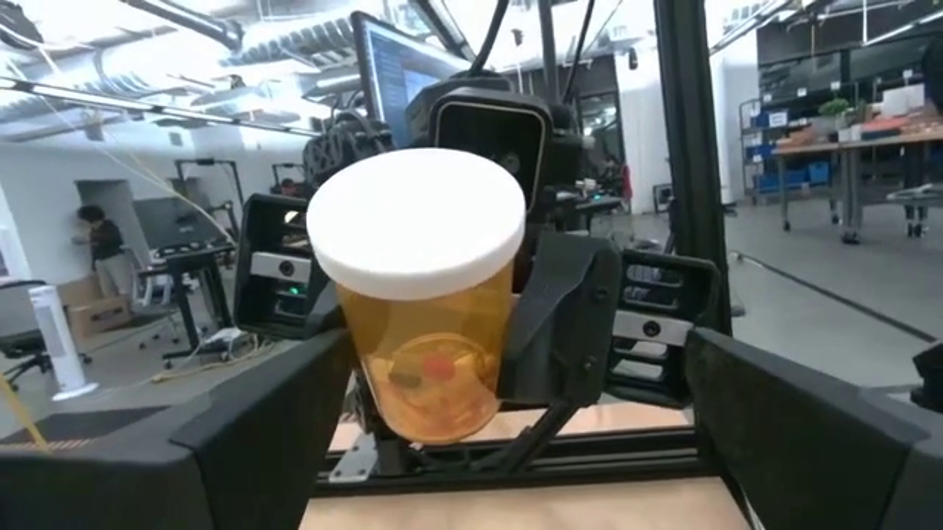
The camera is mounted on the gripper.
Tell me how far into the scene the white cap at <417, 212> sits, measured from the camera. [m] The white cap at <417, 212> sits about 0.101 m away.
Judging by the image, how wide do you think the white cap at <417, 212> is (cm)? Somewhere near 4.4 cm.
